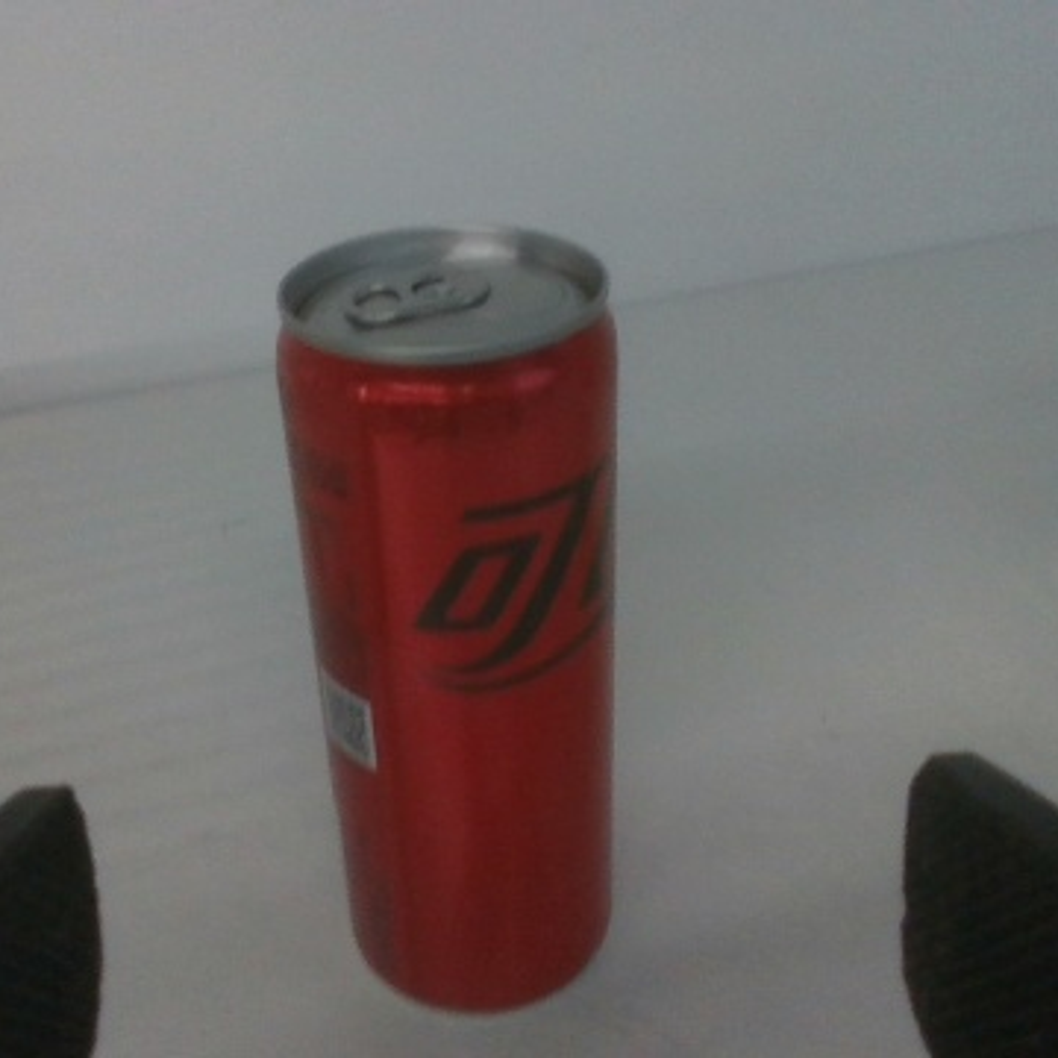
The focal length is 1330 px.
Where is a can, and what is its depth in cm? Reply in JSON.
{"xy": [451, 636], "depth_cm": 21.1}
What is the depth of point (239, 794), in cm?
33.6
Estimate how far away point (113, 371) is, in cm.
55.9
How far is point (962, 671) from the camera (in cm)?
36.4
